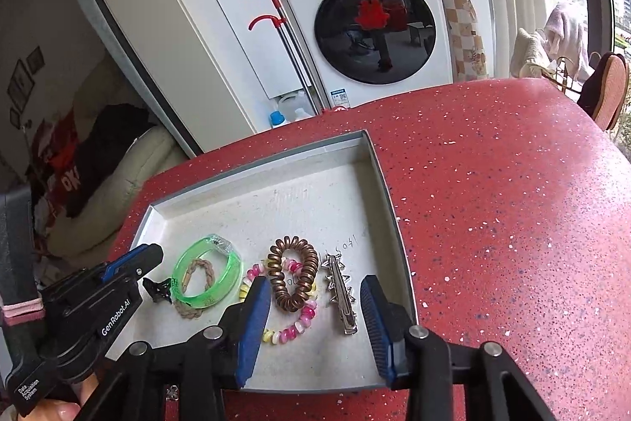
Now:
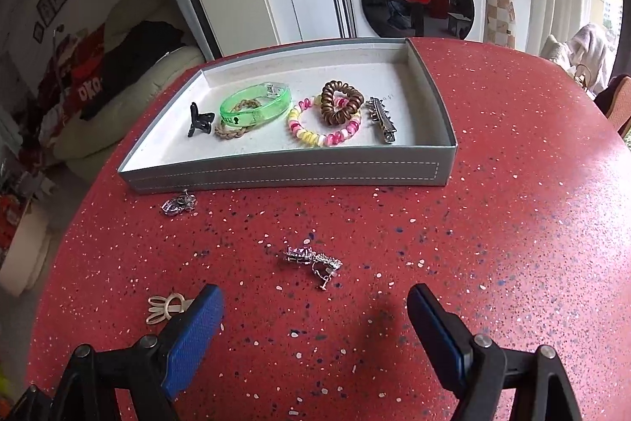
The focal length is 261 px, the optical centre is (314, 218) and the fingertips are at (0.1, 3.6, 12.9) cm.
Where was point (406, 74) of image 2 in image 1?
[368, 180]
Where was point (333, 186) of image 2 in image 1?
[297, 395]
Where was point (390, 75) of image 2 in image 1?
[350, 187]
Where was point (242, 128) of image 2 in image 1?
[198, 310]
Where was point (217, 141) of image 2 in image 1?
[179, 317]
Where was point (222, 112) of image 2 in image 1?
[174, 292]
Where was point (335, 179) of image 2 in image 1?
[298, 390]
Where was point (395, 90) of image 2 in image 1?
[357, 216]
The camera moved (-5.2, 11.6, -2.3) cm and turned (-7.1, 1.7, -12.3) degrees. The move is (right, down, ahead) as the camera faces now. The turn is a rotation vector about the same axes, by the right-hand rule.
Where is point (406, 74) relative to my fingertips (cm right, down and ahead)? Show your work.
In image 1: (368, 180)
Lens distortion: too large to triangulate
Depth by eye ≈ 25.1 cm
Right of the camera ≈ 10.5 cm
Down from the camera ≈ -16.3 cm
From the fingertips = (right, down, depth) - fingertips = (10.5, -16.3, 25.1) - (0.1, 3.6, 12.9) = (10.4, -19.9, 12.2) cm
If I closed now, would that point be between the fingertips? no
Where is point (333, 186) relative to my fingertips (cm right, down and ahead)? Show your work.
In image 1: (297, 395)
Lens distortion: too large to triangulate
Depth by eye ≈ 18.3 cm
Right of the camera = (x - centre x) * depth / focal length = (333 - 314) * 18.3 / 261 = 1.3 cm
Down from the camera = (y - centre y) * depth / focal length = (186 - 218) * 18.3 / 261 = -2.2 cm
From the fingertips = (right, down, depth) - fingertips = (1.3, -2.2, 18.3) - (0.1, 3.6, 12.9) = (1.2, -5.8, 5.4) cm
If I closed now, would that point be between the fingertips? no
